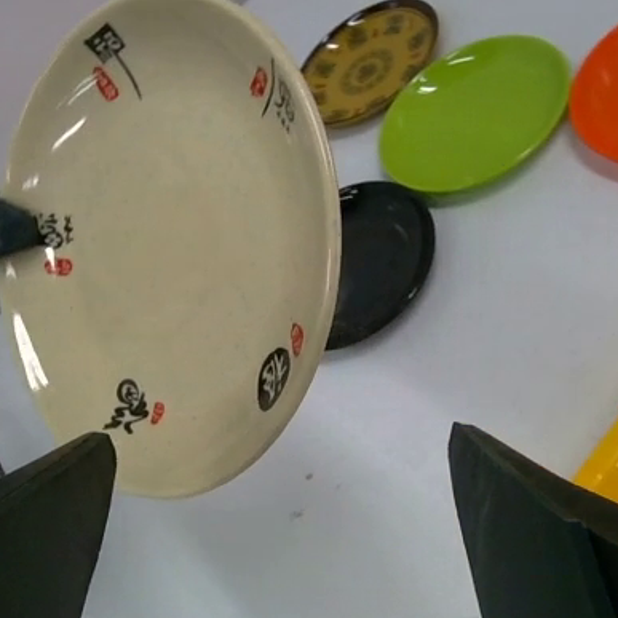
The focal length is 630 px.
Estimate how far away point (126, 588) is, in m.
0.477
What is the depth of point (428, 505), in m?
0.377
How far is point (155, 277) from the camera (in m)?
0.206
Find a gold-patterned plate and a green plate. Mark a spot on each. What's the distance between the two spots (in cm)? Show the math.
Gold-patterned plate: at (380, 47), depth ≈ 59.4 cm
Green plate: at (486, 103), depth ≈ 48.5 cm
Gap in the image plane ≈ 11.9 cm
Depth gap = 59.4 − 48.5 = 10.9 cm
Straight-line distance = √(gap in the image plane² + depth gap²) = √(11.9² + 10.9²) = 16.1 cm
